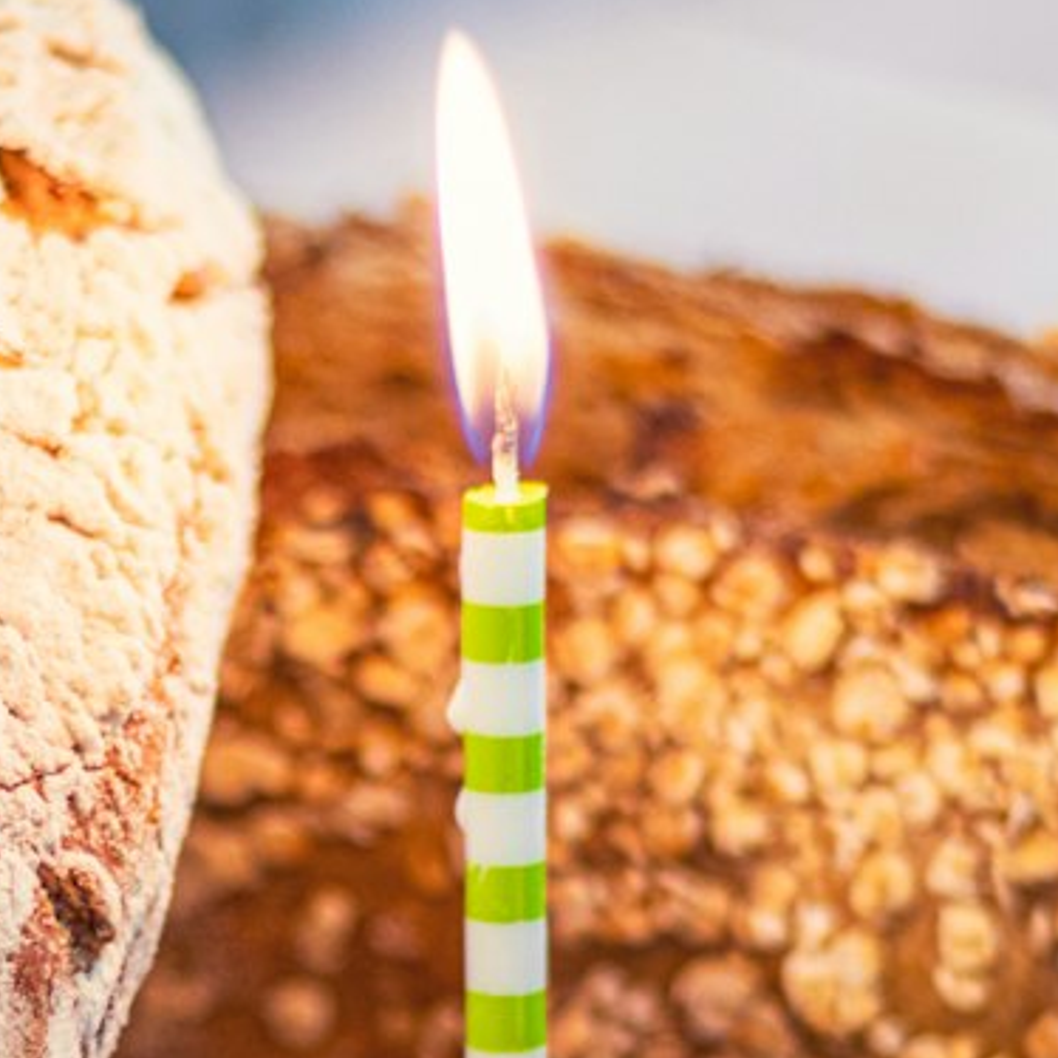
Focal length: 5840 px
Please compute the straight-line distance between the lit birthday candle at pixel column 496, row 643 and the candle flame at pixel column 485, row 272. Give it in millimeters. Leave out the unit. 26
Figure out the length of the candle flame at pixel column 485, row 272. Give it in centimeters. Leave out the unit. 3.1
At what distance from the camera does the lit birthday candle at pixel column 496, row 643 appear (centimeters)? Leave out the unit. 39.2
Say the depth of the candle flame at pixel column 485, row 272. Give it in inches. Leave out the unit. 15.7
